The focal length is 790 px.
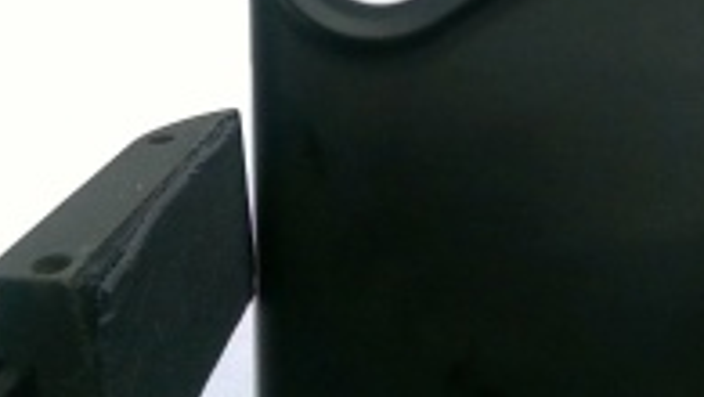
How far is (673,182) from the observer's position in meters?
0.083

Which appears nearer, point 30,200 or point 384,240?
point 384,240

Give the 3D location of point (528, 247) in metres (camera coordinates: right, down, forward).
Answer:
(0.020, 0.005, 0.086)

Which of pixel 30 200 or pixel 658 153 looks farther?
pixel 30 200

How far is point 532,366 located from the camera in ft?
0.277

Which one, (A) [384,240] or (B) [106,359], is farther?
(A) [384,240]

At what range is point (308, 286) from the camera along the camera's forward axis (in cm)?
9.1

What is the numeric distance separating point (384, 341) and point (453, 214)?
1.6 centimetres

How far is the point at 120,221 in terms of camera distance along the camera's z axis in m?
0.072

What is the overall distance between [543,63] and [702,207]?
0.024 metres

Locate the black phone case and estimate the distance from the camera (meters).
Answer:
(568, 254), 0.084 meters

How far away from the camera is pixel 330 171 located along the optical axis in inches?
3.59

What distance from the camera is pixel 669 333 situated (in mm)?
82

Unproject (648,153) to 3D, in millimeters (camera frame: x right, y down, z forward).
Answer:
(33, -5, 83)

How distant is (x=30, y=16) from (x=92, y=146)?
0.074m

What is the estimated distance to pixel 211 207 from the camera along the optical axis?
85mm

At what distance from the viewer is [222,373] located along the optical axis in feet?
0.648
